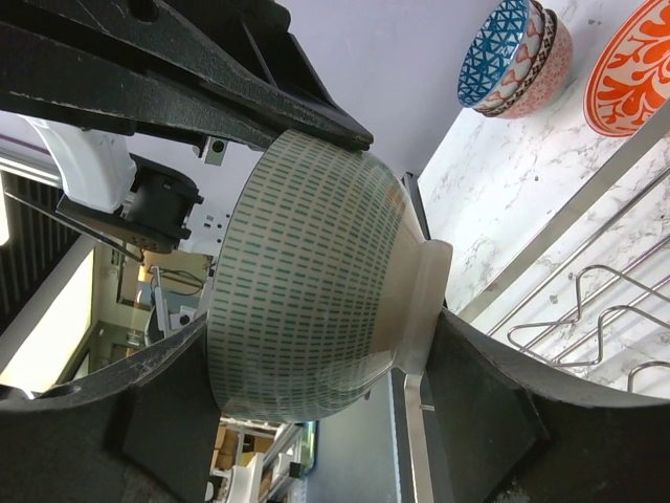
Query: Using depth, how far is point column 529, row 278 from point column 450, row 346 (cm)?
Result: 33.9
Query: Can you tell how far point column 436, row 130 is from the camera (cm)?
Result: 77.1
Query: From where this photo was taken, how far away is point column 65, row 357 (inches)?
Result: 171.0
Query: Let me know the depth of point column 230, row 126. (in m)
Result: 0.136
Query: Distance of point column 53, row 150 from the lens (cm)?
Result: 35.2
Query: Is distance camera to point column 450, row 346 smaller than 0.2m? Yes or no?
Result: yes
